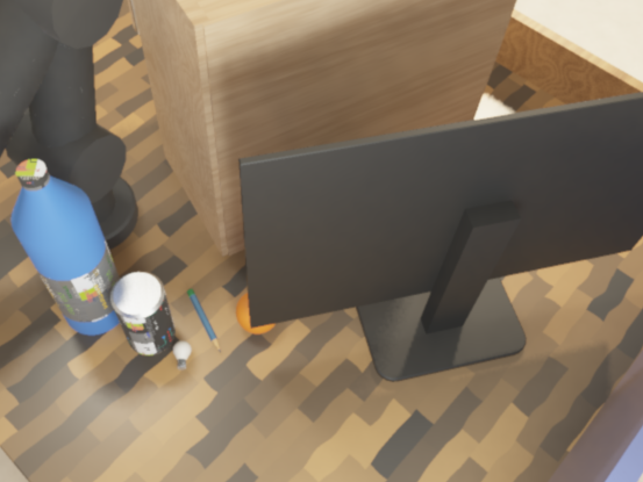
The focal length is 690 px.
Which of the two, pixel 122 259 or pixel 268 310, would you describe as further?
pixel 122 259

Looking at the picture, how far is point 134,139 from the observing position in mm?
1130

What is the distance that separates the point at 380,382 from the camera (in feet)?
3.06

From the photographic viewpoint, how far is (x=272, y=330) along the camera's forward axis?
96.2 cm

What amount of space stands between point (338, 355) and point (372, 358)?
0.05m

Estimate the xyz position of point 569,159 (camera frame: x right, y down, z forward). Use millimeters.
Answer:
(256, -84, 719)

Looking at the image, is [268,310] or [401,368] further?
[401,368]

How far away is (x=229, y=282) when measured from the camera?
1.00 meters

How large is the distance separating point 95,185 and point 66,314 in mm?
174

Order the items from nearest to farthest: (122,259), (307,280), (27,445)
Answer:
(307,280) < (27,445) < (122,259)

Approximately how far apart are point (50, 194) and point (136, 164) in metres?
0.39

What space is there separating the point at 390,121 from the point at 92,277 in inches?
17.73

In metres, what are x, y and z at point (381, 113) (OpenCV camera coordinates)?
(0.082, -0.174, 0.938)

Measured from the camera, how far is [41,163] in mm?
709

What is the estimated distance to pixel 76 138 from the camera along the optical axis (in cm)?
85.3

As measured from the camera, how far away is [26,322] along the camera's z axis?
0.95 metres

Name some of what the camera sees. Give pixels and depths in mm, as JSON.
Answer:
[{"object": "pencil", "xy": [204, 318], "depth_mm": 955}, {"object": "bulb", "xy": [181, 353], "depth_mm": 914}, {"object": "monitor", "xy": [451, 222], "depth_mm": 768}, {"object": "bottle", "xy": [65, 247], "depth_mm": 759}]

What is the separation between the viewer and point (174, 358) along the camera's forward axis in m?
0.93
